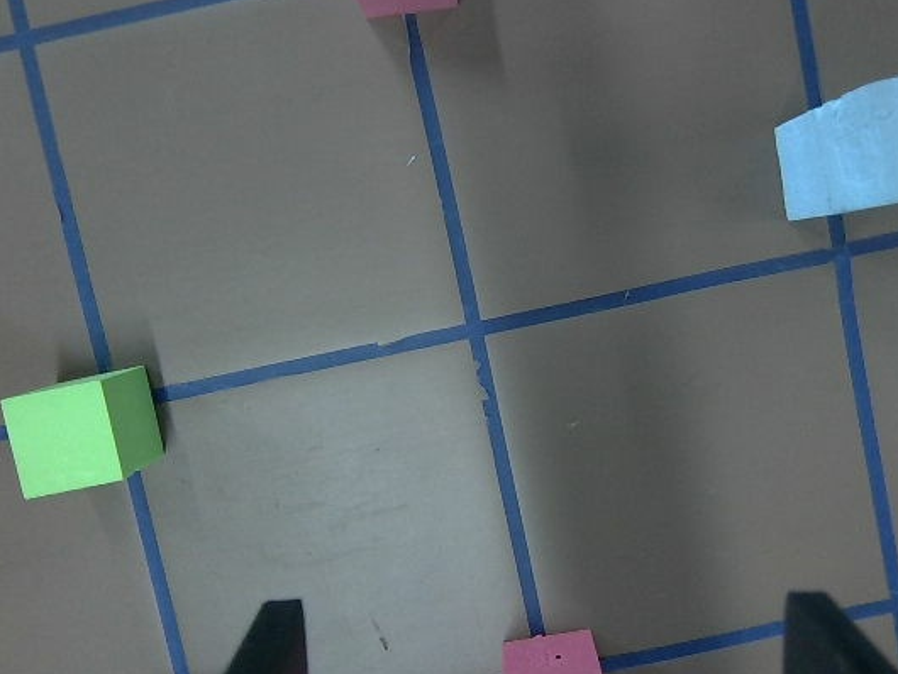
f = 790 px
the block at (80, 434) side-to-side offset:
left by 24 cm
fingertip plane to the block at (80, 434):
29 cm
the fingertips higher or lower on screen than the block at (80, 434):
lower
